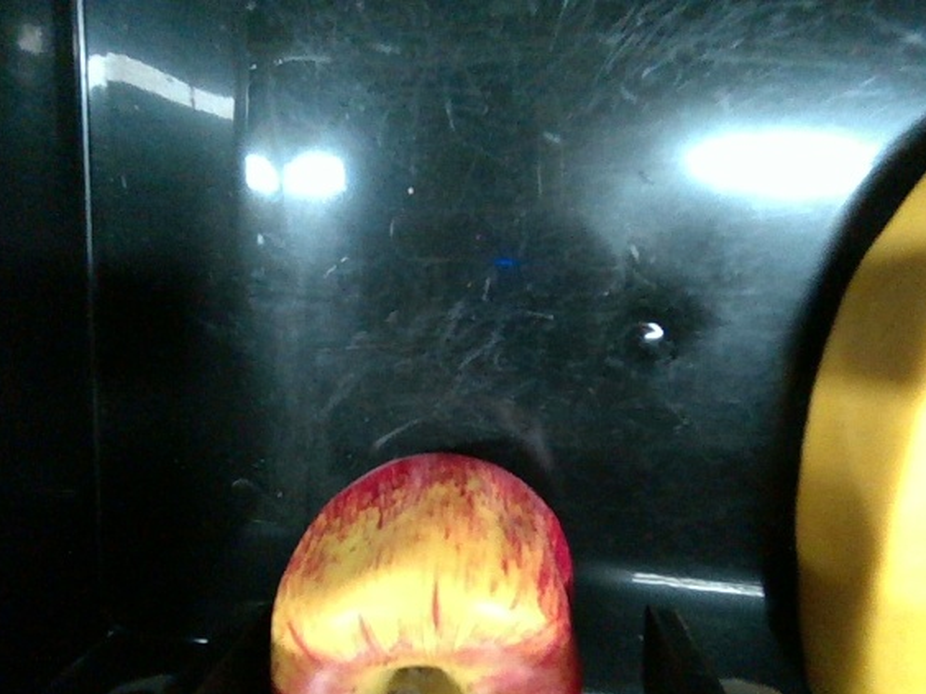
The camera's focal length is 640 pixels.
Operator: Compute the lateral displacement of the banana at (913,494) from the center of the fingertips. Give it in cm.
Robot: Right: 9.7 centimetres.
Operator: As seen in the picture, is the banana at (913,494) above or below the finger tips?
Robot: Above.
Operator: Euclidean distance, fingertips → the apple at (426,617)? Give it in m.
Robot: 0.056 metres.
